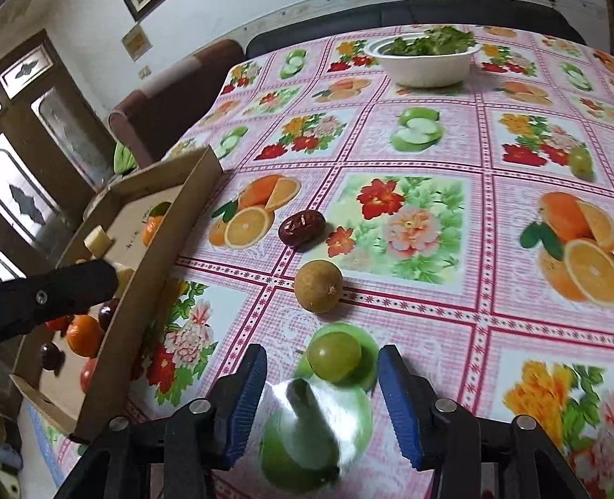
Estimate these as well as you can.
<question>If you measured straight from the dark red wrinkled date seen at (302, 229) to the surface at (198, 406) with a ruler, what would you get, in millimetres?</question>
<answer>127 millimetres</answer>
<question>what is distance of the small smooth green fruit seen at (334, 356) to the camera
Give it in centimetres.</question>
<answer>11.6 centimetres</answer>
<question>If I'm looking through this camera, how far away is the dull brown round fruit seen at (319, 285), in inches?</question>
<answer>5.4 inches</answer>
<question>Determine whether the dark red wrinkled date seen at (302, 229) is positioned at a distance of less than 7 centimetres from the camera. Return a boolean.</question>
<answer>False</answer>
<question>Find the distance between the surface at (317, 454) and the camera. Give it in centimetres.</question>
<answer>10.2 centimetres</answer>
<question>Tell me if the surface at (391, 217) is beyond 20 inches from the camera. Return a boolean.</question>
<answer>False</answer>
